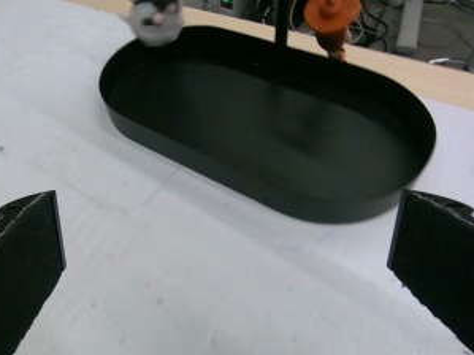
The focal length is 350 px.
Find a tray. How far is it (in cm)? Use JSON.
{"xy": [265, 111], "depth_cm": 31.9}
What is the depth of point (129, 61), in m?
0.369
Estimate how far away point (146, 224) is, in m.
0.263
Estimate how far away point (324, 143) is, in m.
0.290
